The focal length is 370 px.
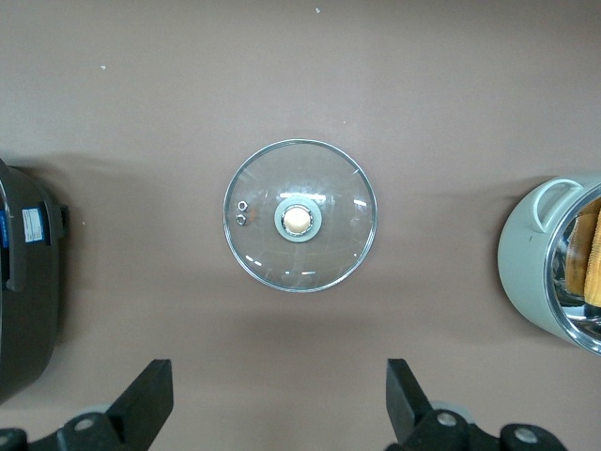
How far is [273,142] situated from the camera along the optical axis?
22.17 inches

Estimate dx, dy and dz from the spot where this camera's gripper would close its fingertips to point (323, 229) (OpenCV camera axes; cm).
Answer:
(4.2, -6.2, 40.8)

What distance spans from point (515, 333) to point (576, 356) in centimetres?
10.7

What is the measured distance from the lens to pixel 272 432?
60.5 centimetres

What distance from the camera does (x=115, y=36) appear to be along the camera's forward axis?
0.553 metres

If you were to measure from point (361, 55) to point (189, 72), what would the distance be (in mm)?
264

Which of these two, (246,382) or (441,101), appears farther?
(246,382)

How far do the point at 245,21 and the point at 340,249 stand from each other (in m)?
0.377

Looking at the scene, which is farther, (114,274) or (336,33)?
(114,274)

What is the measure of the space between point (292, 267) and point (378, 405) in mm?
271

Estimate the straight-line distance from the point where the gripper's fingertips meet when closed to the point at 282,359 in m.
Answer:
0.455

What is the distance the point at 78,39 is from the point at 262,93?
29.5 centimetres

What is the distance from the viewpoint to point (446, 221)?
569 mm

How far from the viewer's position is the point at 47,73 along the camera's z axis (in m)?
0.560

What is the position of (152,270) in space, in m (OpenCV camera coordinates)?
(-0.243, 0.065, 0.584)

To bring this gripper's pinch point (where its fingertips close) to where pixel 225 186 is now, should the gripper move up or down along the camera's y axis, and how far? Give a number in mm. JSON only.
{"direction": "up", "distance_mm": 130}

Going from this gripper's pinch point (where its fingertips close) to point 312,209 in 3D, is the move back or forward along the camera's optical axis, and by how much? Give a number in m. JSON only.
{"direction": "forward", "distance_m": 0.382}

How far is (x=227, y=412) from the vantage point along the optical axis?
1.979 ft

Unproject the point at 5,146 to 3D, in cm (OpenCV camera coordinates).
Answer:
(-47.1, -13.2, 57.1)

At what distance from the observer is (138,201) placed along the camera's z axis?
57.5cm

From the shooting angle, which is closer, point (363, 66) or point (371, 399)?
point (363, 66)

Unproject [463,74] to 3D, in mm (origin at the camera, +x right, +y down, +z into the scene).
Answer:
(243, -235, 548)

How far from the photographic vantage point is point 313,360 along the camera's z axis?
59.2 cm

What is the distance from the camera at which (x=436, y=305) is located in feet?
1.905

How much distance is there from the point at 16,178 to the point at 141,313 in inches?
10.25
